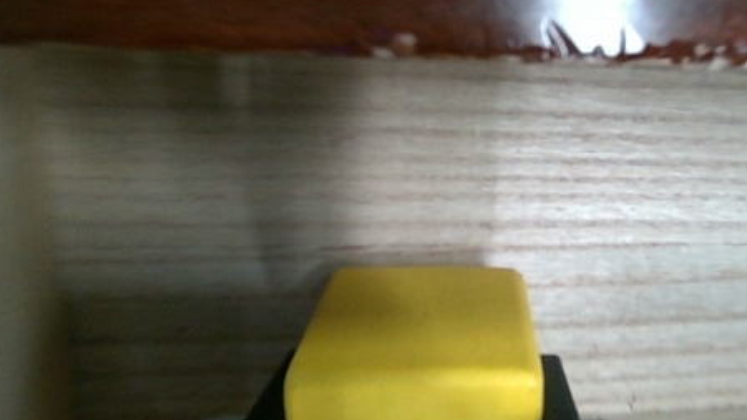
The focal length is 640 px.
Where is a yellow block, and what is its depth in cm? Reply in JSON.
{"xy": [414, 395], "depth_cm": 11.8}
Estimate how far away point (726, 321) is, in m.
0.191
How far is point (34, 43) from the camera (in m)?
0.081
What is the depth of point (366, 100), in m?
0.168
